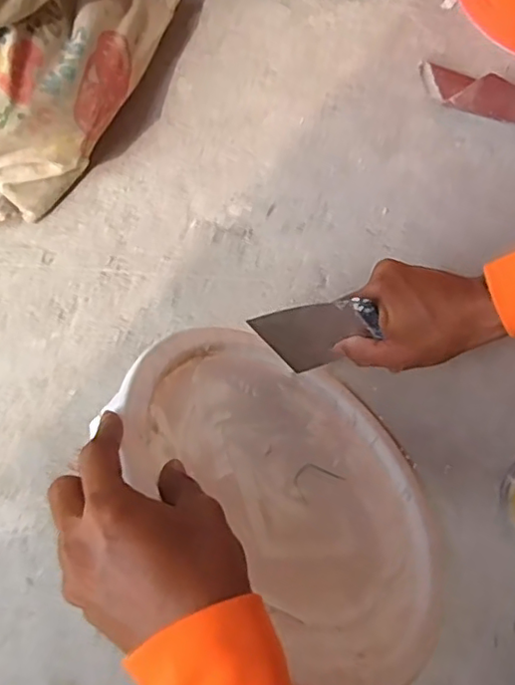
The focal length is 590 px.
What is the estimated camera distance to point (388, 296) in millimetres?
443

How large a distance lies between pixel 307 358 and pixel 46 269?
289 mm

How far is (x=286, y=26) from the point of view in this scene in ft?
2.29

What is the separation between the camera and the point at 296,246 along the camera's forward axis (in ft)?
2.04

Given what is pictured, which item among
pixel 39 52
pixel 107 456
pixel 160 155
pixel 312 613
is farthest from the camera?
pixel 160 155

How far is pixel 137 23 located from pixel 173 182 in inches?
6.38

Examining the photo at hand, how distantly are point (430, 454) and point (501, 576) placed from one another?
128mm

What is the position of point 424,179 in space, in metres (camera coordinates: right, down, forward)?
(0.181, -0.176, 0.639)

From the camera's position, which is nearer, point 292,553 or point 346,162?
point 292,553

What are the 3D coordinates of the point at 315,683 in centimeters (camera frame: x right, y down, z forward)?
(3.3, 19.7, 33.1)

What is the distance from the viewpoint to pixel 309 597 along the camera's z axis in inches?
15.27

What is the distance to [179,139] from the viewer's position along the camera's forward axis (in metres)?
0.67

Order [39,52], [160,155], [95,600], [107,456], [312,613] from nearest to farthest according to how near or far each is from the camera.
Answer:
[95,600] → [107,456] → [312,613] → [39,52] → [160,155]

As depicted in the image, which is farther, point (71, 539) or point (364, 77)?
point (364, 77)

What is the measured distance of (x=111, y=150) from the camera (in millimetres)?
658

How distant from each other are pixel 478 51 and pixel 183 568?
2.219 ft

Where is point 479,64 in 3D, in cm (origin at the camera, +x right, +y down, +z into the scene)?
(25.9, -32.4, 69.1)

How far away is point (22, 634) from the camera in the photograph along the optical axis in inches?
20.68

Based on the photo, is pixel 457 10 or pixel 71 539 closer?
pixel 71 539

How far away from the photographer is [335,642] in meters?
0.38

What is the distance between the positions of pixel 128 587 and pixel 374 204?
48.1 centimetres

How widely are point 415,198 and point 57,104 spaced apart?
368mm

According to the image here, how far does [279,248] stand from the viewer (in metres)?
0.62
